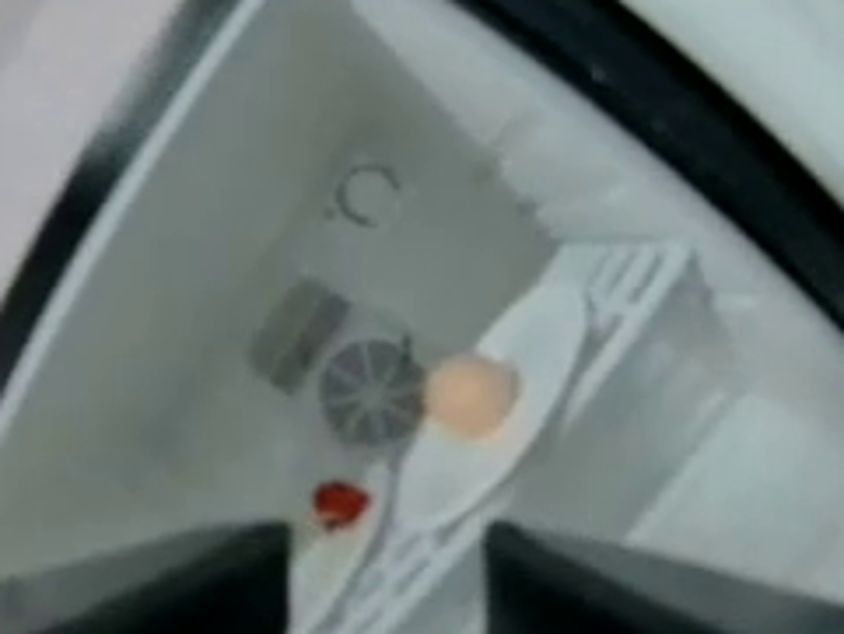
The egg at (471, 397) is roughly 0.041 meters across.
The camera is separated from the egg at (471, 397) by 0.239 meters.
